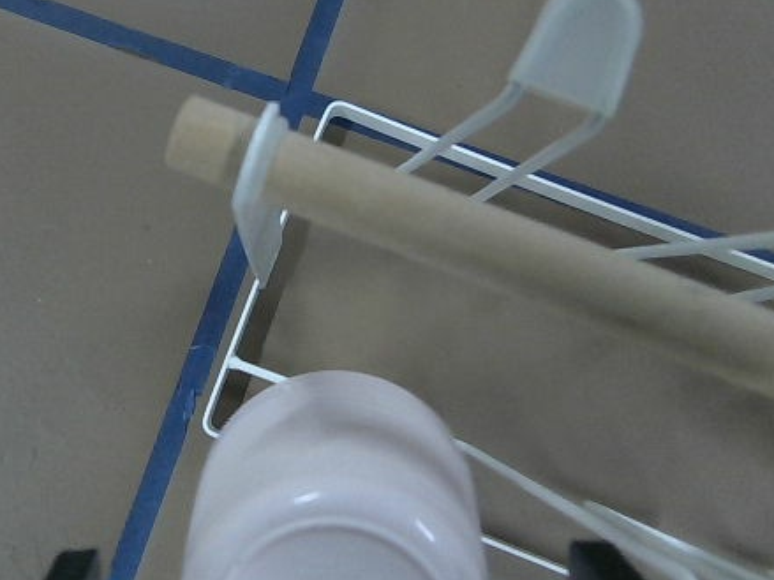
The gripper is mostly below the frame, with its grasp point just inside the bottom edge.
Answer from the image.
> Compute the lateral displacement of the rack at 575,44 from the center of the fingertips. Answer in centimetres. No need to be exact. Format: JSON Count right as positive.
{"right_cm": 5}
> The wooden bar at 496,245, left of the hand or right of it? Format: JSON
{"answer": "right"}
